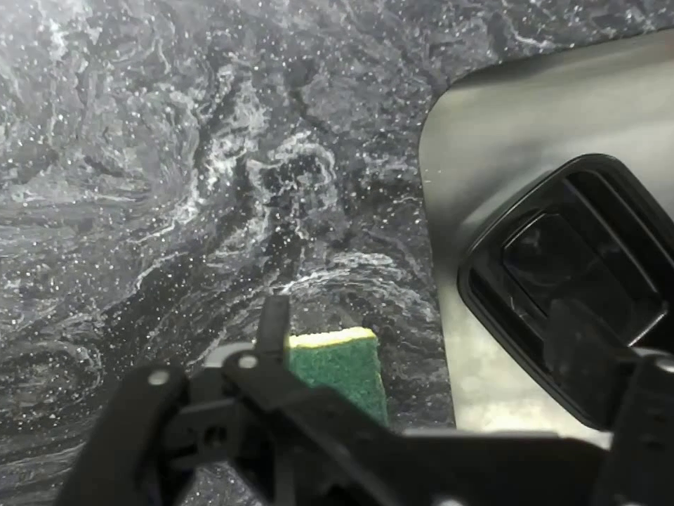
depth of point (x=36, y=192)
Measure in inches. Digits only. 10.2
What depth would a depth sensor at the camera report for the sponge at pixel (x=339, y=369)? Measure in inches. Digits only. 10.9
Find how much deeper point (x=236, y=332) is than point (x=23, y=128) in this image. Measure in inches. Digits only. 1.6
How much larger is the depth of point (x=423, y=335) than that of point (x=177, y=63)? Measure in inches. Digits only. 2.1
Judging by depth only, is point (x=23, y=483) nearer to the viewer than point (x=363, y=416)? no
